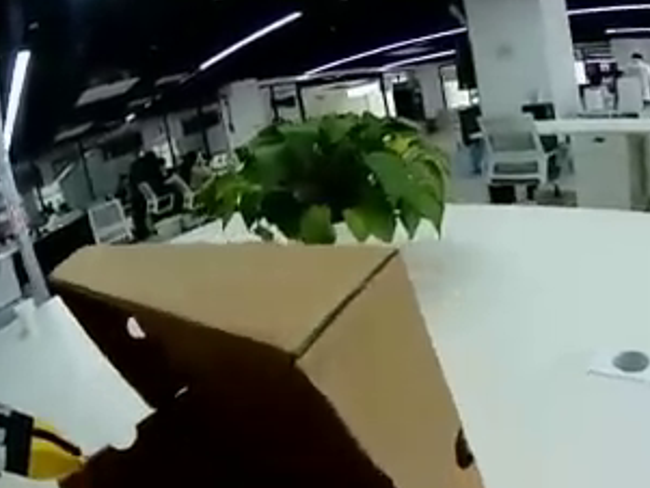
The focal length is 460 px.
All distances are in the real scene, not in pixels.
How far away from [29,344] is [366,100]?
5.569 metres

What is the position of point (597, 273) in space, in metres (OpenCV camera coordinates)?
(0.396, 0.034, 0.583)

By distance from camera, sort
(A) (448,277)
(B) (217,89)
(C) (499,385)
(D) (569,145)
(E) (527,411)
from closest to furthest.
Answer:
1. (E) (527,411)
2. (C) (499,385)
3. (A) (448,277)
4. (D) (569,145)
5. (B) (217,89)

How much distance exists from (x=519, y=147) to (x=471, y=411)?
10.117 feet

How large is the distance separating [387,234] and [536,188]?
2.853 metres

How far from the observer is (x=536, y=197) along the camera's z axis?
10.431 ft

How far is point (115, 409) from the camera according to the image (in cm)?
56.2

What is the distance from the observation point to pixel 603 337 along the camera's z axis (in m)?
0.429

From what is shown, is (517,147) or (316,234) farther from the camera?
(517,147)

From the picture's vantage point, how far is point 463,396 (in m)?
0.408

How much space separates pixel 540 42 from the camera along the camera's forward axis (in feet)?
15.145

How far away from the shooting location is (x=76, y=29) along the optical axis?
3556 millimetres

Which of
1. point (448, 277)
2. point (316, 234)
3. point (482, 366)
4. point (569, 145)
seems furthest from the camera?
point (569, 145)

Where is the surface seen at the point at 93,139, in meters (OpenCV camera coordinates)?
(-3.313, -1.550, 5.765)

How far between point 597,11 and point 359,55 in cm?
339.3

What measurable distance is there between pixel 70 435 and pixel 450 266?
656mm

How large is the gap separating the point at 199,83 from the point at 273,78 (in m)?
1.088

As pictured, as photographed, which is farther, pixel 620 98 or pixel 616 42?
pixel 616 42

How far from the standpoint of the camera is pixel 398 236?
999mm

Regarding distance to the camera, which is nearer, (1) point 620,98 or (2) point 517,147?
(2) point 517,147

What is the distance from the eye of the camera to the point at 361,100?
5.952 m

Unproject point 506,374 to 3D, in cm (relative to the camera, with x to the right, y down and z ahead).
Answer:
(18.2, 13.1, 42.1)

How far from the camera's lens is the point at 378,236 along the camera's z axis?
65.2cm
